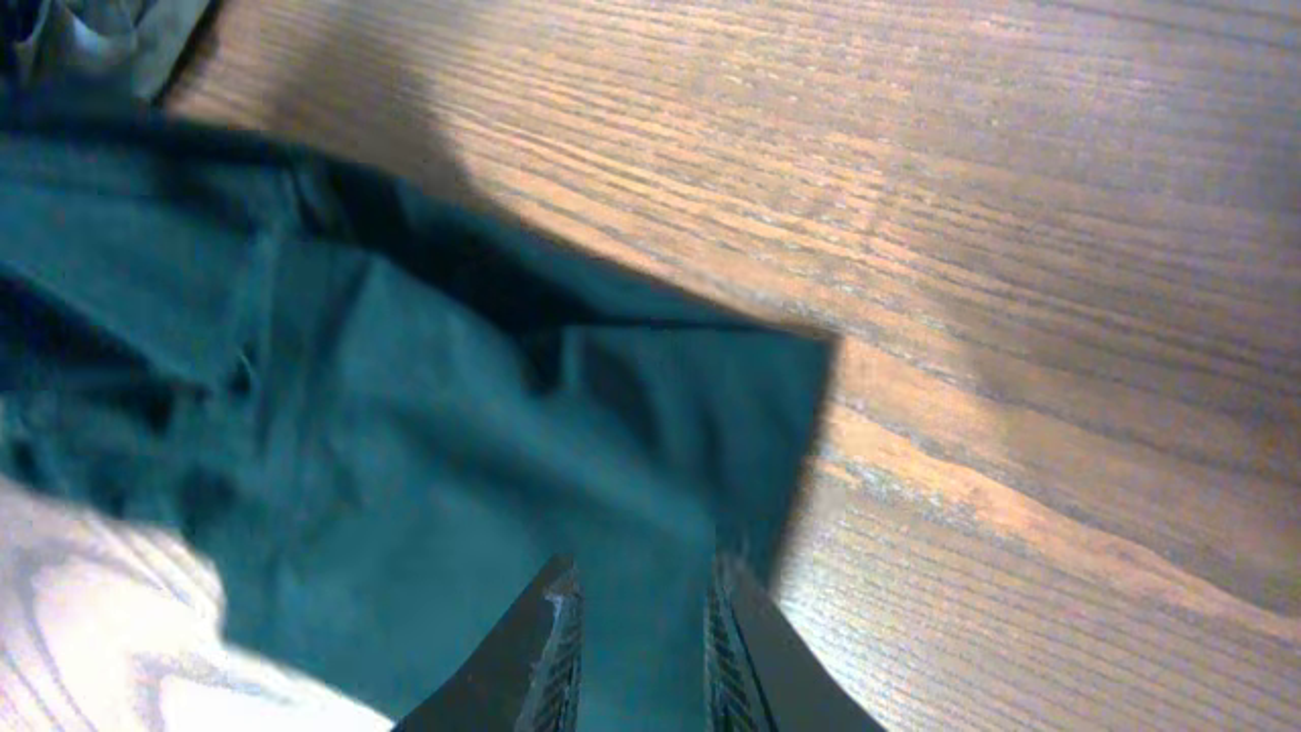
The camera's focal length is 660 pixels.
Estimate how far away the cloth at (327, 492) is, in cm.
29.9
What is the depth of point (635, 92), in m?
0.297
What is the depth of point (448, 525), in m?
0.273
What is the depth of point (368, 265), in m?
0.303
